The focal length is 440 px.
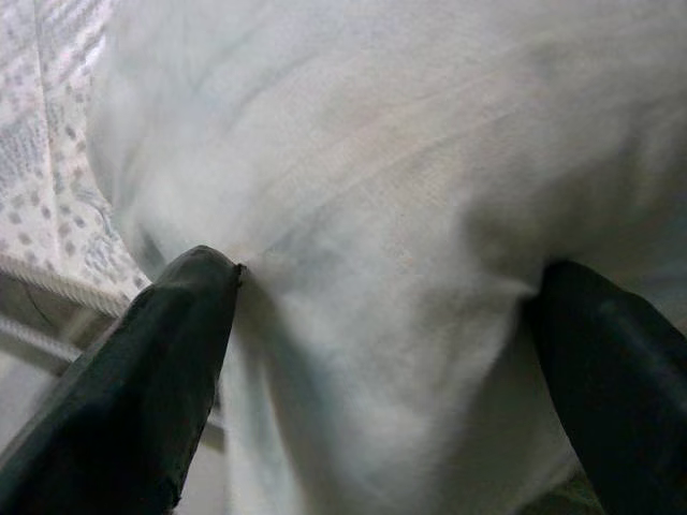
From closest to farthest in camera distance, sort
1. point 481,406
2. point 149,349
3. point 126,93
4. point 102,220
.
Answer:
point 149,349
point 481,406
point 126,93
point 102,220

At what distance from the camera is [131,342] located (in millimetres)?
62

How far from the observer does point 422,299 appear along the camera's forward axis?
76mm

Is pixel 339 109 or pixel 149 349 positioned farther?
pixel 339 109

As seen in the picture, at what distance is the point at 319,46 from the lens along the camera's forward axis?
90 mm

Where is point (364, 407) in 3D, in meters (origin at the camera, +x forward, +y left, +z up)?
(0.086, -0.004, -0.030)

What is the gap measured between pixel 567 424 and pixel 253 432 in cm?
7.6

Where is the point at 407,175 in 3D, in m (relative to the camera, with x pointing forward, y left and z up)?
(0.076, -0.011, 0.013)

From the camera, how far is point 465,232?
0.237 ft

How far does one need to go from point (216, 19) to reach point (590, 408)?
0.122 m

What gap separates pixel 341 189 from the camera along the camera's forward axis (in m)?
0.081

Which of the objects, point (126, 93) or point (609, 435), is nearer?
point (609, 435)

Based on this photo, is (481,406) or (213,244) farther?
(213,244)

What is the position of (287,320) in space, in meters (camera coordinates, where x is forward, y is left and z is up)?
(0.096, 0.012, -0.015)

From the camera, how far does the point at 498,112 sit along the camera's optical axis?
0.238 feet

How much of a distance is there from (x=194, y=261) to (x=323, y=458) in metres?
0.050

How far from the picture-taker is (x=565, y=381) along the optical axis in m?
0.080

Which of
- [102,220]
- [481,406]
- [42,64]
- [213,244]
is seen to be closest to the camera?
[481,406]

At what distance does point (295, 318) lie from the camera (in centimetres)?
9.4

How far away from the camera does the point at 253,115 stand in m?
0.098

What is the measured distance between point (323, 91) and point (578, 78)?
0.046 m

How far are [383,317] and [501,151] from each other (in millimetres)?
34
